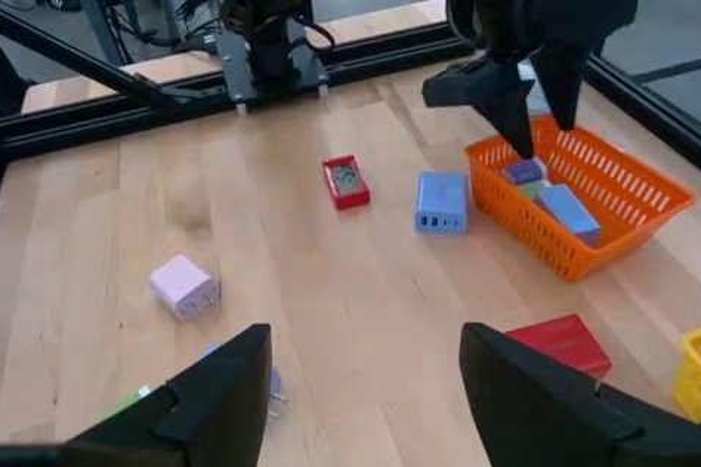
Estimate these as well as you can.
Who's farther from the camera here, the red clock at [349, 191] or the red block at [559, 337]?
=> the red clock
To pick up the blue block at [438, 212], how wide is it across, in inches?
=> roughly 1.7 inches
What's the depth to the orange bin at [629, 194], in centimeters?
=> roughly 41.7 centimeters
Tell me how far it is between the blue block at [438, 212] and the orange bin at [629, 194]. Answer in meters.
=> roughly 0.166 meters
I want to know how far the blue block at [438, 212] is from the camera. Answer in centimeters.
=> roughly 43.0 centimeters
